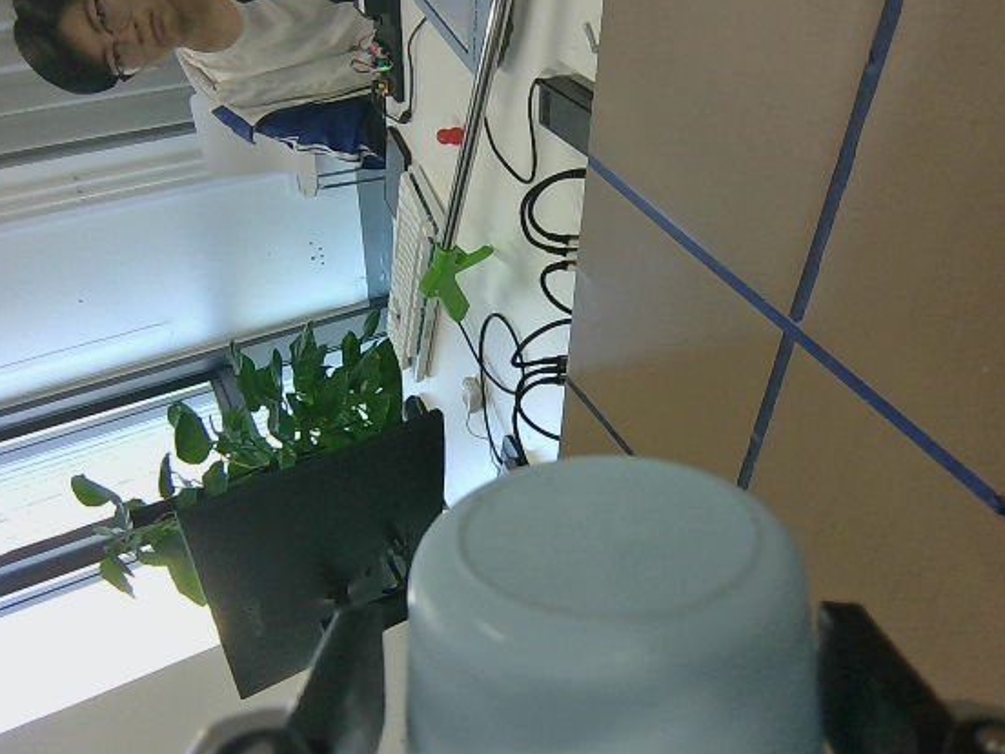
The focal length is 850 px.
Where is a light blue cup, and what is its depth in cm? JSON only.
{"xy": [610, 614], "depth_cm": 11.1}
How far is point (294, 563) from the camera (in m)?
1.044
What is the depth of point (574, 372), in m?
0.816
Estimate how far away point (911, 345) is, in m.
0.447
